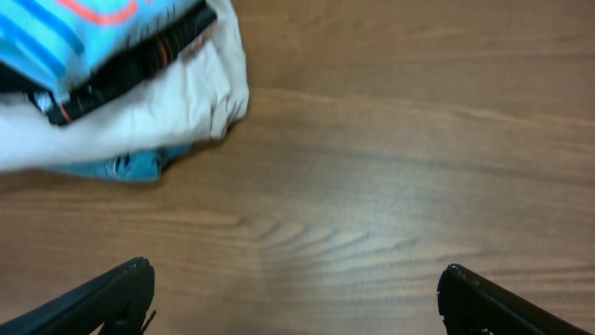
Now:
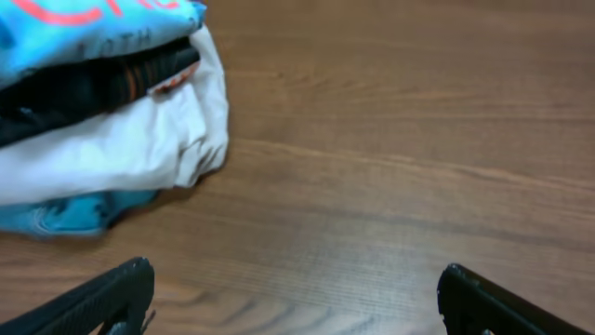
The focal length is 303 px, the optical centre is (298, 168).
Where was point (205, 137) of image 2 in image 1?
[230, 93]
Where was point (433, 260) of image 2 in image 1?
[420, 190]
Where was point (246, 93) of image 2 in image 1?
[260, 40]
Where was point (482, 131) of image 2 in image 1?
[482, 71]
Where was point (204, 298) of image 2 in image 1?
[243, 222]
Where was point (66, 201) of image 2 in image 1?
[130, 155]
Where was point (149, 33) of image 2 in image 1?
[174, 8]
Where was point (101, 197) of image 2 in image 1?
[157, 152]
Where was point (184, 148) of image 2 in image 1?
[214, 106]
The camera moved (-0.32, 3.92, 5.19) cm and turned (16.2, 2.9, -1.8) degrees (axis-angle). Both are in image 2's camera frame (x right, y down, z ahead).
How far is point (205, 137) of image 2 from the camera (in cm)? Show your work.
Match in image 1: (230, 93)
Lens distortion: small
Without the rotation = (230, 93) rotated by (-16.2, -2.9, 1.8) degrees = (217, 177)
Disparity in y = 177 − 137 = 40 px
Pixels from centre = 177 − 168 = 9 px
Depth = (focal length × move down − pixels from centre × move ahead) ÷ disparity = (303 × 3.92 − 9 × 5.19) ÷ 40 = (1187.76 − 46.71) ÷ 40 = 1141.05 ÷ 40 = 28.5 cm
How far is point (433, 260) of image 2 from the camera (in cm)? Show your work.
Match in image 1: (420, 190)
Lens distortion: small
Without the rotation = (420, 190) rotated by (-16.2, -2.9, 1.8) degrees = (408, 283)
Disparity in x = 408 − 433 = -25 px
Pixels from centre = 408 − 298 = 110 px
Depth = (focal length × move right − pixels from centre × move ahead) ÷ disparity = (303 × (-0.32) − 110 × 5.19) ÷ (-25) = (-96.96 − 570.9) ÷ (-25) = -667.86 ÷ (-25) = 26.7 cm
